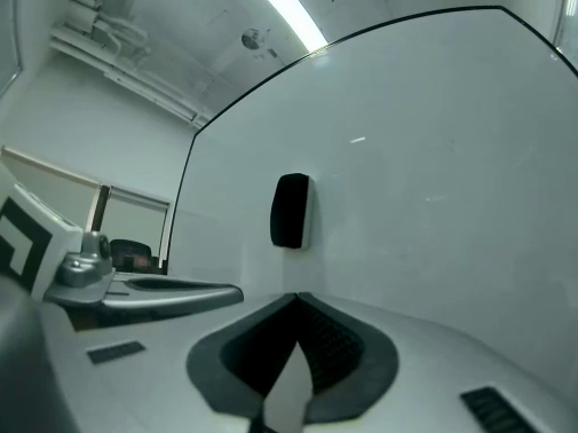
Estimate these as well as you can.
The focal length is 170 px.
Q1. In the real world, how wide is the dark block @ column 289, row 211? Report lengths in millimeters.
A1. The dark block @ column 289, row 211: about 58 millimeters.

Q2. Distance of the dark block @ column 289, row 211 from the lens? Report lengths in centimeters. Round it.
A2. The depth is 25 centimeters.

